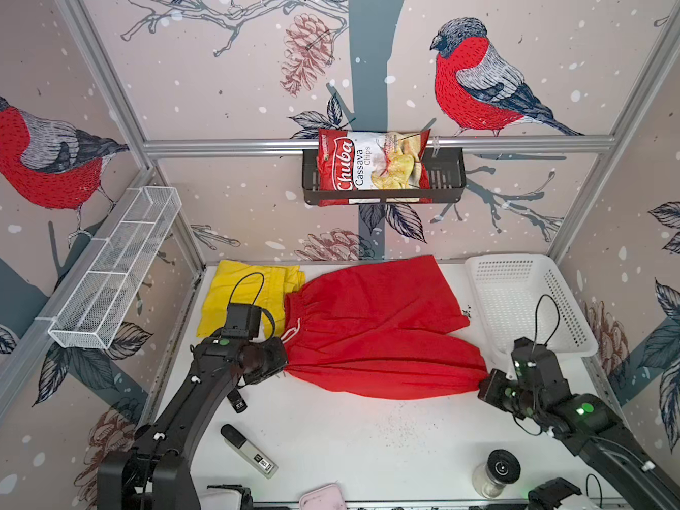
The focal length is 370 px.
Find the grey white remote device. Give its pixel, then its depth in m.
(262, 463), 0.798 m
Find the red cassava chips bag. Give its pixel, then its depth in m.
(348, 161), 0.909 m
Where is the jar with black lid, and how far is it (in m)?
(500, 468), 0.713 m
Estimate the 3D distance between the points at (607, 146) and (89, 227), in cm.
126.4
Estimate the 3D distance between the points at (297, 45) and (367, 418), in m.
0.878
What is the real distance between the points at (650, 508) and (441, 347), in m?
0.508
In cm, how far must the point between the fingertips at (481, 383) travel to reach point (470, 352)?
13.7
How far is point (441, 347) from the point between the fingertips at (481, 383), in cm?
14.5
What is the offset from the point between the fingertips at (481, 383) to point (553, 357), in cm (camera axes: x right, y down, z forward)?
4.5, -9.4, -21.4
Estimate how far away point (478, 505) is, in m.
0.779
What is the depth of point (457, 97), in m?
0.914
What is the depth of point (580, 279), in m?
1.136
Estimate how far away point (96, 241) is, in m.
0.786
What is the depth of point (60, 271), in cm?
72.0
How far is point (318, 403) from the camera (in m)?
0.912
